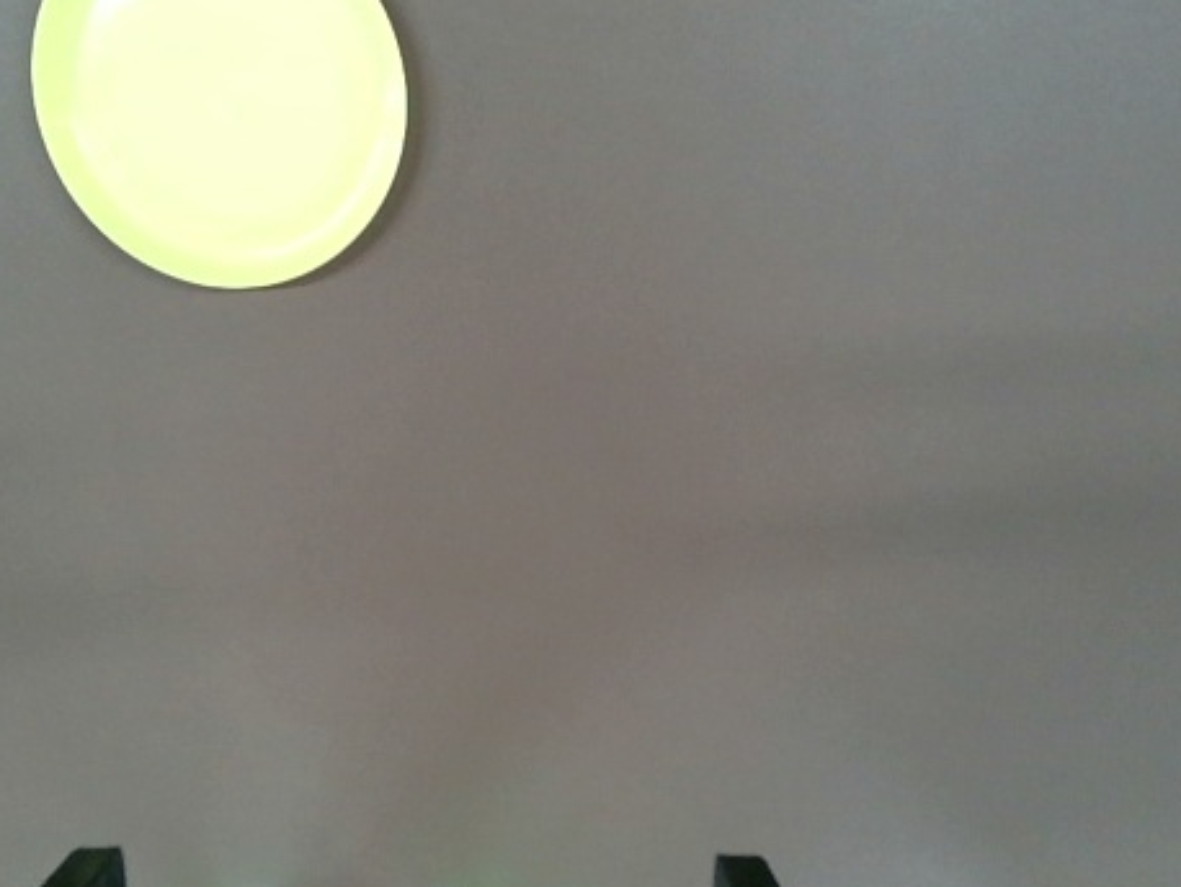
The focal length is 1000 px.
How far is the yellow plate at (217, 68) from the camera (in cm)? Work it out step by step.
Actual size ~ 18.6 cm
Opposite edges: (34, 91), (406, 91)
Size in pixels = 406 - 34 = 372 px
Depth = focal length * actual size / size in pixels = 1000 * 18.6 / 372 = 50.0 cm
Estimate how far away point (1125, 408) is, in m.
0.585
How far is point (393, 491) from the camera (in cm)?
59.4
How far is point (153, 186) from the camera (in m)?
0.524
